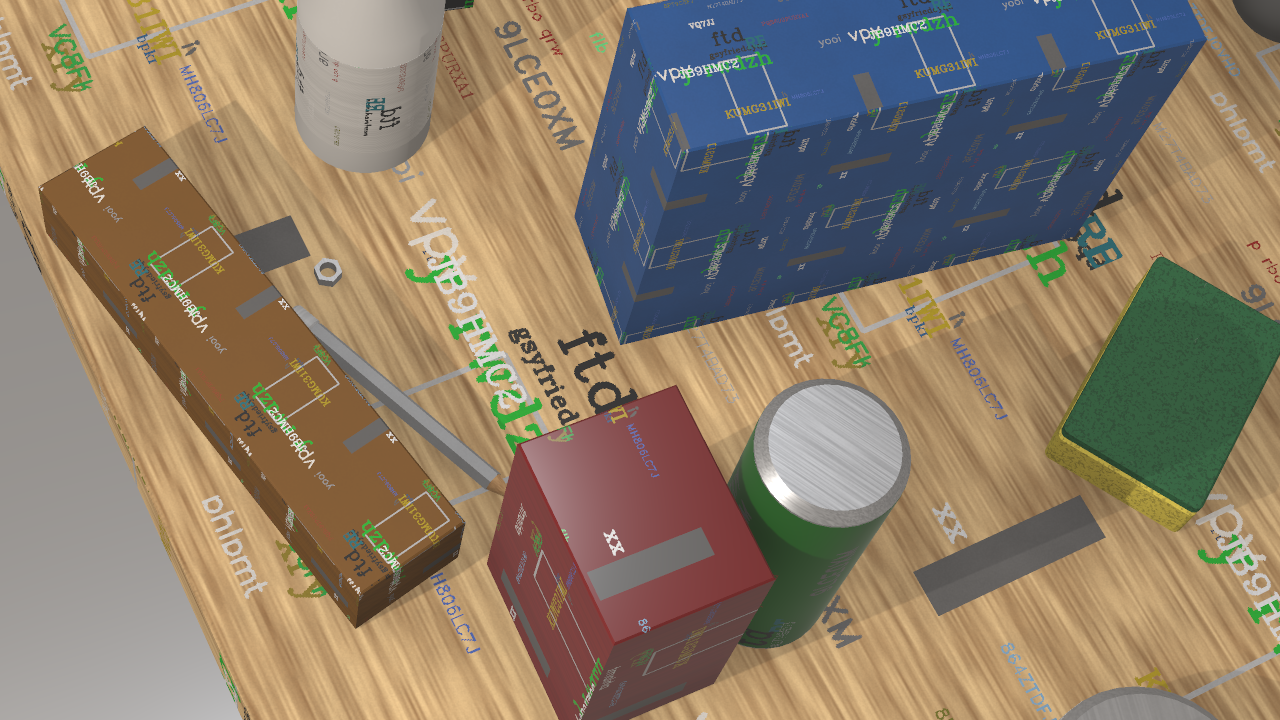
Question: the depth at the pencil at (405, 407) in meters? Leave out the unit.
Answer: 0.859

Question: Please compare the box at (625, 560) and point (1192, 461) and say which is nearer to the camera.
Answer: box at (625, 560)

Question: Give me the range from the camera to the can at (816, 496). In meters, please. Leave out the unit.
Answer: 0.730

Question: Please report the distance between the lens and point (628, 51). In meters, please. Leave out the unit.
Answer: 0.792

